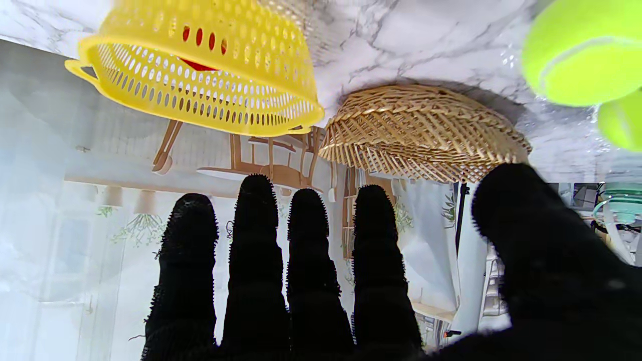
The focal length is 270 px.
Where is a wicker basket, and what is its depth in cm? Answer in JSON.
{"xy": [413, 132], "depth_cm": 27.3}
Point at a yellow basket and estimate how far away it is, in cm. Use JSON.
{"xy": [251, 98], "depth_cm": 30.3}
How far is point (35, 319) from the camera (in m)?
0.449
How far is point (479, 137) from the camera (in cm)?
28.2
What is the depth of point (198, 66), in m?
0.254
